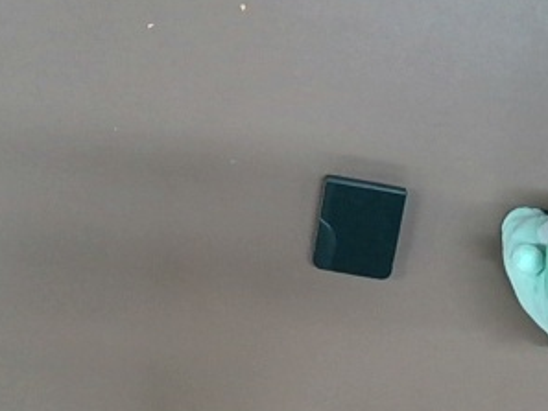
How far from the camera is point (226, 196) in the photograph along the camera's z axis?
0.653 meters

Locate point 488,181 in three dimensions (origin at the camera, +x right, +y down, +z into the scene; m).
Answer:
(0.186, -0.021, 0.617)

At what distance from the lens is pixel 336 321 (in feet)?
2.175

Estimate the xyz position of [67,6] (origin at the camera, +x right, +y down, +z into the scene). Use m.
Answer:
(-0.183, -0.177, 0.637)

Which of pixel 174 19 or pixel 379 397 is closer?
pixel 174 19

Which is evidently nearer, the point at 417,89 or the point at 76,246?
the point at 417,89

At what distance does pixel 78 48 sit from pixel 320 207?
0.850 ft

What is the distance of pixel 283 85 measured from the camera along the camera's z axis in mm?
625

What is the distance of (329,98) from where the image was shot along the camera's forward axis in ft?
2.041

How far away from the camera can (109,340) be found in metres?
0.699

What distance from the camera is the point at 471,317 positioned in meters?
0.645

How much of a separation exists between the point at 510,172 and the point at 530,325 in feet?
0.466

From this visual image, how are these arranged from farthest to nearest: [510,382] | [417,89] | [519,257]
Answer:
[510,382] → [417,89] → [519,257]

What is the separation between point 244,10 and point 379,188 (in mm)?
194

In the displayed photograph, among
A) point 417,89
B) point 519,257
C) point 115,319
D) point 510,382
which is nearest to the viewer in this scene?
point 519,257

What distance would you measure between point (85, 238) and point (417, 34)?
1.170 feet

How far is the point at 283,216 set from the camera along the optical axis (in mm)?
649

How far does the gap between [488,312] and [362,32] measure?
27.4 centimetres

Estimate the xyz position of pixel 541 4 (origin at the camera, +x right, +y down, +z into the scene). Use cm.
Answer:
(22.0, -16.5, 58.2)

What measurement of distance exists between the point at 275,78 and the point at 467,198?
19.8 centimetres

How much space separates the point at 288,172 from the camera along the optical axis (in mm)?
641

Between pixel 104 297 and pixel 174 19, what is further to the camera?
pixel 104 297

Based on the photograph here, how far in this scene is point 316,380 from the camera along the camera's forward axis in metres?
0.679
